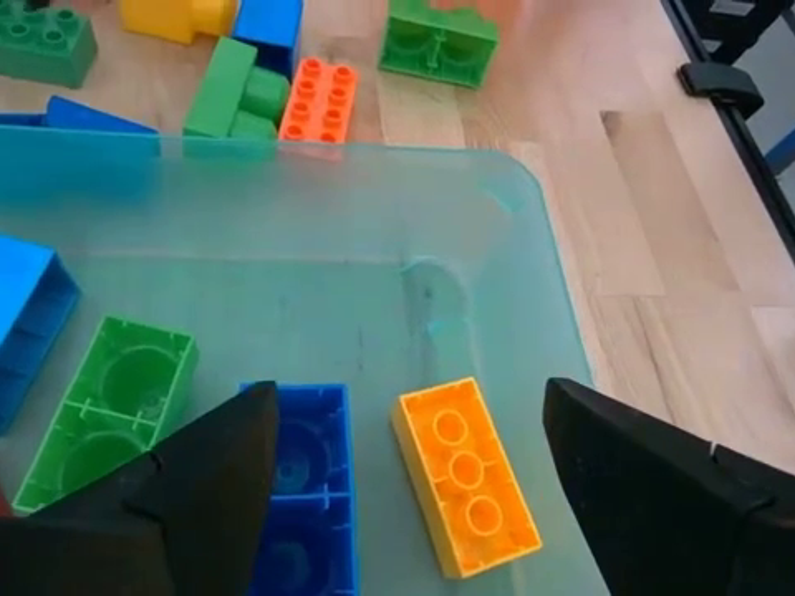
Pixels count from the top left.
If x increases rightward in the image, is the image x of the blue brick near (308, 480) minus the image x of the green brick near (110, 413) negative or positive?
positive
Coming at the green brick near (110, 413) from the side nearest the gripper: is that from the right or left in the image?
right
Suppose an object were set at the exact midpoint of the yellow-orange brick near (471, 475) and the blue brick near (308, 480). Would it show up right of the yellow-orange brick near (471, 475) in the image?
no
